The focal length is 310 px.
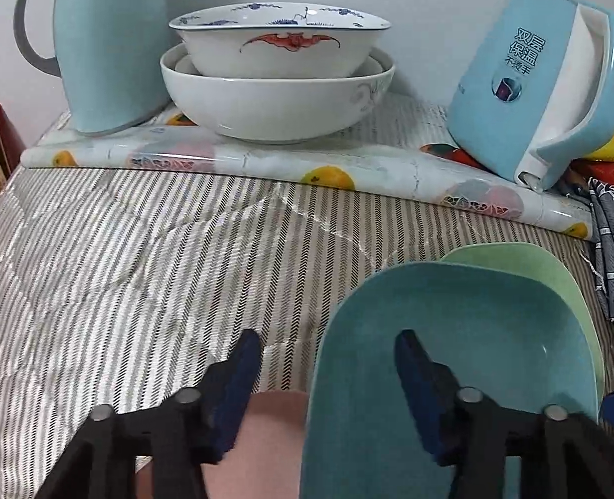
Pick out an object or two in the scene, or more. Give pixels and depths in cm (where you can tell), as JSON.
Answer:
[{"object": "pink plate", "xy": [273, 435], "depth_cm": 11.8}, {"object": "fruit-print mat", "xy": [283, 161], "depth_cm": 20.8}, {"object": "blue kettle", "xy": [542, 86], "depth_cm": 16.6}, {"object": "pale blue thermos jug", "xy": [104, 22]}, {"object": "blue square plate", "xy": [489, 335], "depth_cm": 12.7}, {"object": "green plate", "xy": [547, 271], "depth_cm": 17.1}]

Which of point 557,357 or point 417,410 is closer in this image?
point 417,410

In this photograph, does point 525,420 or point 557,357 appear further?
point 557,357

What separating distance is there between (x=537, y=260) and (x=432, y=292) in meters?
0.116

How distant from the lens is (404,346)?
9.6 centimetres

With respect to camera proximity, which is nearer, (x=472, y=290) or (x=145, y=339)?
(x=472, y=290)

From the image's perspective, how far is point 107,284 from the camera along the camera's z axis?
0.170 metres

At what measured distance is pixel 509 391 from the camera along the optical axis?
11.2 centimetres

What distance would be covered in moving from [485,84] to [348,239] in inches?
7.57

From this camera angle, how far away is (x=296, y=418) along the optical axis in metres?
0.119

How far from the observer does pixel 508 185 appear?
0.209m

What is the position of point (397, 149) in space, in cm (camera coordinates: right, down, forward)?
(7.5, -8.5, 24.0)

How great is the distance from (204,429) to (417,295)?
0.102 meters

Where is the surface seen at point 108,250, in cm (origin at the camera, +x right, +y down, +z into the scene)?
(-14.0, 0.0, 18.3)

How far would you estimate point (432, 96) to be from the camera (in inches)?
13.11

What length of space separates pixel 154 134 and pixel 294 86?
0.141 metres

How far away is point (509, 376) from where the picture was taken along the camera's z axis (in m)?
0.116

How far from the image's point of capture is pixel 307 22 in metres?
0.257
